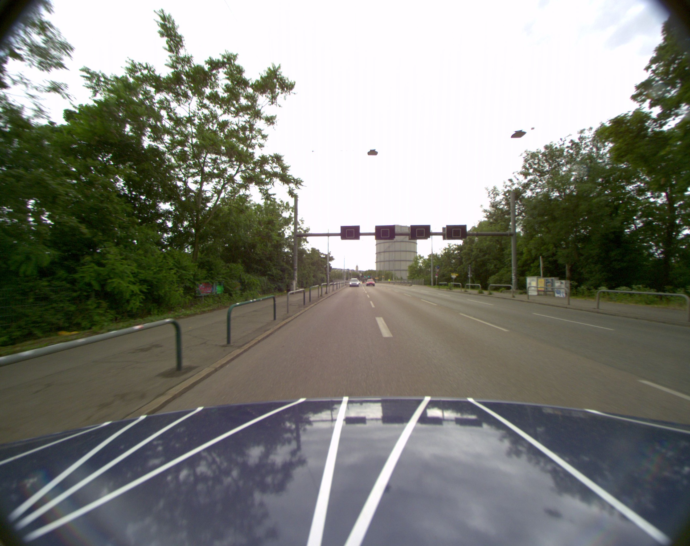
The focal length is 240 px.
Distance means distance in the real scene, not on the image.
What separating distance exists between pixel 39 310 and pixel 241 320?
4913 mm

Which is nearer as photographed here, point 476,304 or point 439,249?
point 476,304

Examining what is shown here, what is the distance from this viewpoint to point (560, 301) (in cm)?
1520

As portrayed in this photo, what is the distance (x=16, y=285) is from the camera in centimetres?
574

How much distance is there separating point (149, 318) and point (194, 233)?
841 centimetres

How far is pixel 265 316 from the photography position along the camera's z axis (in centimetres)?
1010

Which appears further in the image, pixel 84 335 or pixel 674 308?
pixel 674 308

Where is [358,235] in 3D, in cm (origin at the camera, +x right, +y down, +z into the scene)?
(109, -366, 2200)

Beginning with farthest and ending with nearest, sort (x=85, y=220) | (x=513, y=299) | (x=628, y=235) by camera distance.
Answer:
(x=628, y=235), (x=513, y=299), (x=85, y=220)

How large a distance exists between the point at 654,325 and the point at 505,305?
19.2 feet

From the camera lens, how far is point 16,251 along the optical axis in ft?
19.1

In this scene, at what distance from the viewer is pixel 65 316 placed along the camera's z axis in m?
6.51

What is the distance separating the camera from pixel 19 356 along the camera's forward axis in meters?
4.77

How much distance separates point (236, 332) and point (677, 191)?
16.9 meters

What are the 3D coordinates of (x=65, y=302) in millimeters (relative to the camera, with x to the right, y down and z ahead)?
(-7656, 723, 6609)

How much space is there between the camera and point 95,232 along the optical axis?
25.0ft

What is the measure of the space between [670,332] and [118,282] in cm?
1711

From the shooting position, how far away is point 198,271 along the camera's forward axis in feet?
43.5

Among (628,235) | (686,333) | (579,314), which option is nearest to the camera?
(686,333)

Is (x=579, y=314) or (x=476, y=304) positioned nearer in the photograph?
(x=579, y=314)

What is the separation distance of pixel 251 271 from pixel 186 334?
1316 centimetres

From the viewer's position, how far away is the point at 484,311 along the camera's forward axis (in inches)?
457

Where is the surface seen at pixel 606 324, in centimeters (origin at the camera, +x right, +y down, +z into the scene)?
(929, 175, 865)
